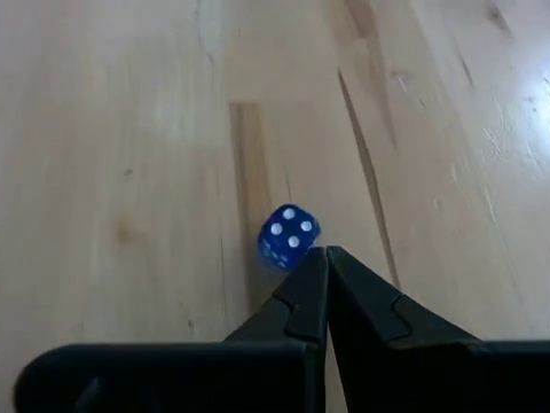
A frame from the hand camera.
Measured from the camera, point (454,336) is 0.06 m away.
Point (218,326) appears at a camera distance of 0.10 m.
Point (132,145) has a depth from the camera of 0.13 m.
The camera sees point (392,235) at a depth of 0.12 m.
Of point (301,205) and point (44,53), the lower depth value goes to point (301,205).
